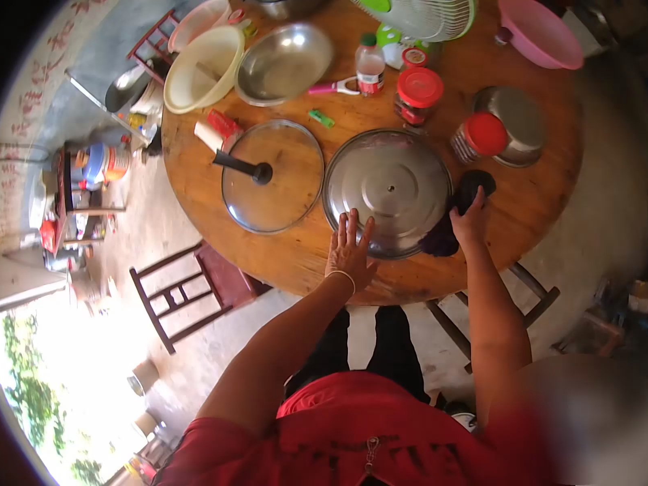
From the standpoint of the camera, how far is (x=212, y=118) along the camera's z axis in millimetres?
607

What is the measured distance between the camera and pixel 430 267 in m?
0.577

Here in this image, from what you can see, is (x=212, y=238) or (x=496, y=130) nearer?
(x=496, y=130)

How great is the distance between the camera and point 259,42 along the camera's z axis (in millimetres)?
550

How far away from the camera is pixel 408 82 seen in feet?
1.384

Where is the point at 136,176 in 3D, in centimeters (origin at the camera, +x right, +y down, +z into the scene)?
(-160.6, -55.7, 160.6)

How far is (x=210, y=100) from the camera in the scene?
601 mm

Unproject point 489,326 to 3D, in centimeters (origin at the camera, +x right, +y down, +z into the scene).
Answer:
(23.6, 12.1, 28.6)

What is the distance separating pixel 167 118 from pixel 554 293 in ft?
4.890

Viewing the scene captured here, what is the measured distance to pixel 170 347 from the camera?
31.09 inches

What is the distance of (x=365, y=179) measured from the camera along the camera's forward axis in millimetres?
520

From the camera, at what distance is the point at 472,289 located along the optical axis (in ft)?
1.200

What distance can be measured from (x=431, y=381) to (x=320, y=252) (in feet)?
3.728

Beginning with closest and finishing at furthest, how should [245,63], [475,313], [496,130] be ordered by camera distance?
[475,313] < [496,130] < [245,63]

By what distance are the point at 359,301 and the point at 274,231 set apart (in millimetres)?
290

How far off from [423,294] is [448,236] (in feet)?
0.569

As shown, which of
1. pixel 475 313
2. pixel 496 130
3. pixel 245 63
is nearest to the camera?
pixel 475 313

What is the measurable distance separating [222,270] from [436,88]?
3.589 ft

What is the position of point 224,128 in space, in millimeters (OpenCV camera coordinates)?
(-286, -317, 605)

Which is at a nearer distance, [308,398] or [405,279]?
[308,398]

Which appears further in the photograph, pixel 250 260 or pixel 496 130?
pixel 250 260

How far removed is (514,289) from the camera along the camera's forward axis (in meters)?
1.009

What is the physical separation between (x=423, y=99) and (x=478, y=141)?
0.151 meters
